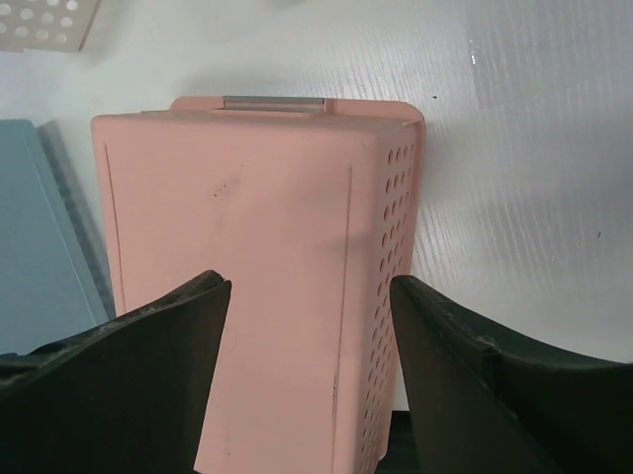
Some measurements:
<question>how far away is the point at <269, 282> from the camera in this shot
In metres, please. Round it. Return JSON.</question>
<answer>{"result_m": 0.22}</answer>
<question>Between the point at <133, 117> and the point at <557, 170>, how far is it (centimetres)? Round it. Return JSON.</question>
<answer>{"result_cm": 26}</answer>
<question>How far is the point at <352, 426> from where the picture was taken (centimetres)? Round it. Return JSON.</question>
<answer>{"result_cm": 23}</answer>
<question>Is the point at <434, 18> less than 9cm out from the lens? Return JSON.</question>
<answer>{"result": false}</answer>
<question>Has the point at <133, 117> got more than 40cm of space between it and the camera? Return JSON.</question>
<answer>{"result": false}</answer>
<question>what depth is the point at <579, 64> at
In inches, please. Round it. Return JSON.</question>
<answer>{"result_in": 8}</answer>
